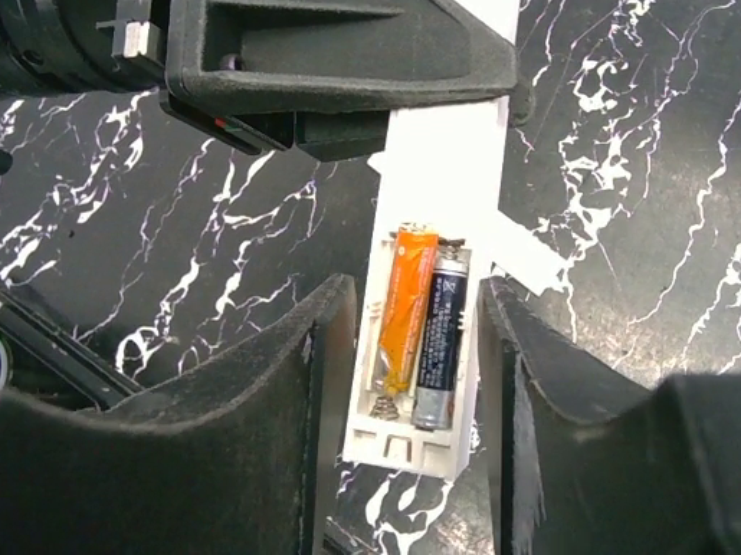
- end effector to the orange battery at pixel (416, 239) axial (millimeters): 14
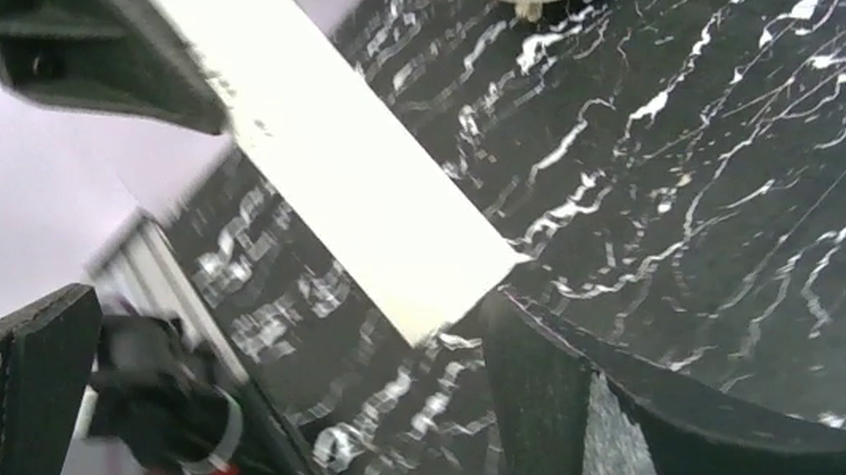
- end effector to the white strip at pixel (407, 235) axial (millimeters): 19
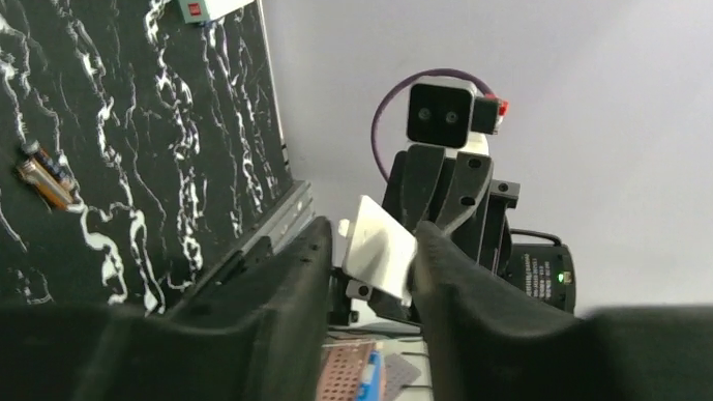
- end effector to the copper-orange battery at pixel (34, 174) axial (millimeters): 106
